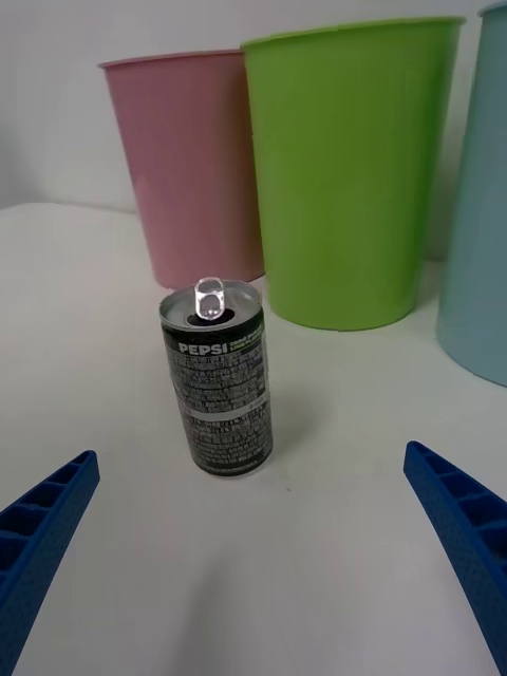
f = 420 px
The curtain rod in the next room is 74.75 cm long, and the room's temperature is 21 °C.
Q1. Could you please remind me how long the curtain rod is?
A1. 74.75 cm

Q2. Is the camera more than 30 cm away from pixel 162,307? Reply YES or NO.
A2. NO

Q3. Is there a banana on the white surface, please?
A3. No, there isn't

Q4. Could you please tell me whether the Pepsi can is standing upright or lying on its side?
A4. Standing upright

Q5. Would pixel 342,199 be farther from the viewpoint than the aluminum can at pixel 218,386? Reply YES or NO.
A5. YES

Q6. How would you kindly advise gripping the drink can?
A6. Gently around its sides, without squeezing hard

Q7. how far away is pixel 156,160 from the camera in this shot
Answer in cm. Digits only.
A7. 38.7

